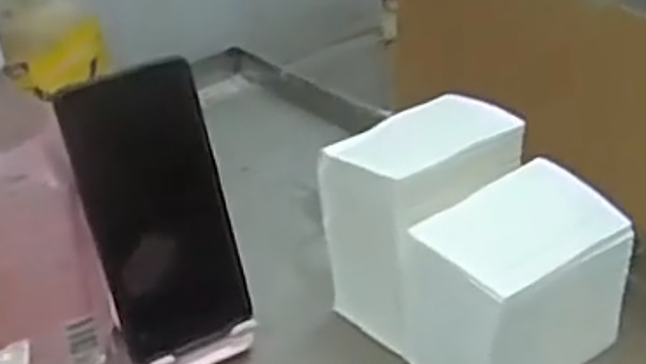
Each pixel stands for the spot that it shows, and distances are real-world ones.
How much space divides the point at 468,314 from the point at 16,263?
0.771 ft

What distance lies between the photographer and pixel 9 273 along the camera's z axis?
20.28 inches

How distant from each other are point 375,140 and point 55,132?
0.18 m

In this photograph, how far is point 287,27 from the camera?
92.8 cm

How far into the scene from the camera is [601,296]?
53.0 cm

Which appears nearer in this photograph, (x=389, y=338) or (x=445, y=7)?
(x=389, y=338)

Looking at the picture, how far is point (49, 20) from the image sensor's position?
58.0cm

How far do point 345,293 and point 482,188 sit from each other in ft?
0.37

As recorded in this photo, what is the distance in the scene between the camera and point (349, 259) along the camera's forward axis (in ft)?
1.89

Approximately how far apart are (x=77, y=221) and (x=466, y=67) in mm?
289

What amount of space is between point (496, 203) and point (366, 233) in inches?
2.93

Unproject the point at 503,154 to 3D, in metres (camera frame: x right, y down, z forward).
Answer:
(0.102, -0.015, 0.558)

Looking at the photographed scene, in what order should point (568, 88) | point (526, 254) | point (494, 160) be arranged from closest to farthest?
point (526, 254), point (494, 160), point (568, 88)

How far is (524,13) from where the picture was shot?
62.0cm

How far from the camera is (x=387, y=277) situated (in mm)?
547

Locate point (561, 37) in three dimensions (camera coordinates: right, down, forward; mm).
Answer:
(147, -89, 607)

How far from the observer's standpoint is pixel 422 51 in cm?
70.1

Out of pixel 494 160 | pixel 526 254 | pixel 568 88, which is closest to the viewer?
pixel 526 254

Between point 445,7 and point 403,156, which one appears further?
point 445,7

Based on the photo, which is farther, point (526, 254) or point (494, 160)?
point (494, 160)

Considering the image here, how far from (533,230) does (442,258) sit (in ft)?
0.17

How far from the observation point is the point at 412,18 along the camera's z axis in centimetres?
69.6

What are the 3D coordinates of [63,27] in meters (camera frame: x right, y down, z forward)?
(-0.155, -0.093, 0.585)
